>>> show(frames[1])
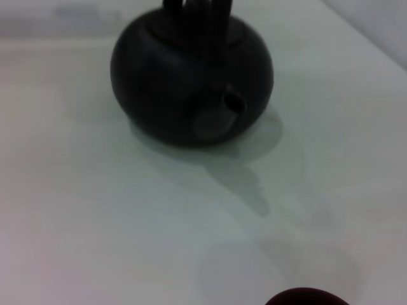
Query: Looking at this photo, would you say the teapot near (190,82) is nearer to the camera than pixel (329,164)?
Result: Yep
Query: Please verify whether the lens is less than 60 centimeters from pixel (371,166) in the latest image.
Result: Yep
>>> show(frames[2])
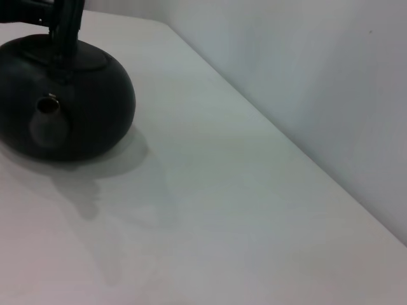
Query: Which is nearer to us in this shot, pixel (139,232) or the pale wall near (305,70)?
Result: Pixel (139,232)
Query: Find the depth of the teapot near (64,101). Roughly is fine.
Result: ~30 centimeters
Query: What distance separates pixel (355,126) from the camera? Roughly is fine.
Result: ~42 centimeters
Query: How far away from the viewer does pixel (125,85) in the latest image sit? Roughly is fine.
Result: ~34 centimeters
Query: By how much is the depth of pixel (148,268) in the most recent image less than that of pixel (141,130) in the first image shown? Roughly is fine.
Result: 5 centimeters
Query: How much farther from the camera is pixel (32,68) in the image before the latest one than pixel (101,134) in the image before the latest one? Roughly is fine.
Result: ~6 centimeters
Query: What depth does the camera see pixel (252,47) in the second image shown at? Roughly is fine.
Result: ~55 centimeters
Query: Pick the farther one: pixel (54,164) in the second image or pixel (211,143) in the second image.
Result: Pixel (211,143) in the second image
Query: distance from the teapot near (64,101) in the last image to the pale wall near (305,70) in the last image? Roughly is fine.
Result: ~29 centimeters
